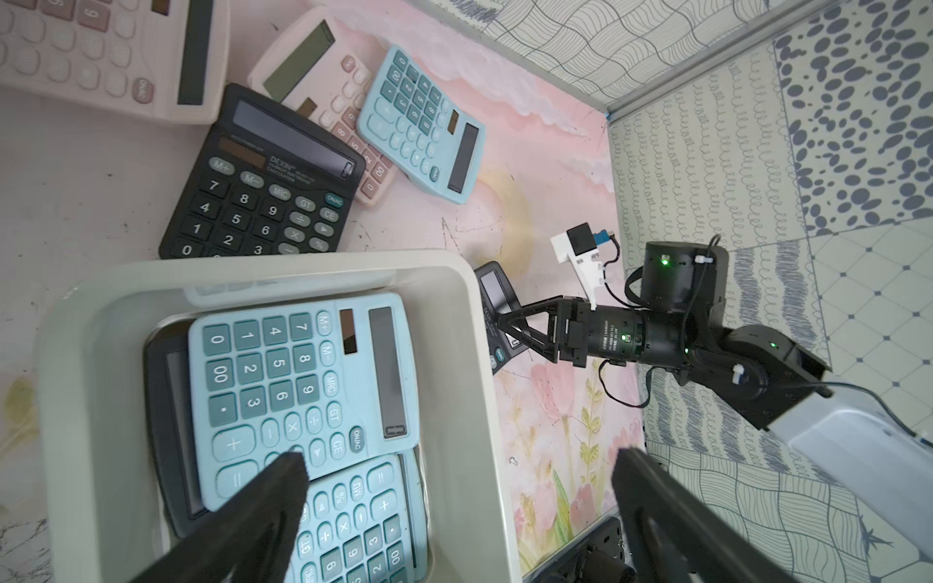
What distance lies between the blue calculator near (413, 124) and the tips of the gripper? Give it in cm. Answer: 35.3 centimetres
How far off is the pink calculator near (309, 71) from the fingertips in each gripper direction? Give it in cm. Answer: left: 14.0 centimetres, then up: 11.6 centimetres, then forward: 29.4 centimetres
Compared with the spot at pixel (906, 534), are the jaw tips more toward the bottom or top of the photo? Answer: top
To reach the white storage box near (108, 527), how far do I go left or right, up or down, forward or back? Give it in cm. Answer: left: 14.3 centimetres, then down: 5.5 centimetres, then forward: 1.5 centimetres
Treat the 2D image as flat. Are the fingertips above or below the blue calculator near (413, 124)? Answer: below
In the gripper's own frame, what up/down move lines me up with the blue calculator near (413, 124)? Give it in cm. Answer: up: 7.2 centimetres
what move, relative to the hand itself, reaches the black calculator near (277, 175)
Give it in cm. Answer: left: 15.8 centimetres, then up: 3.9 centimetres, then forward: 23.0 centimetres
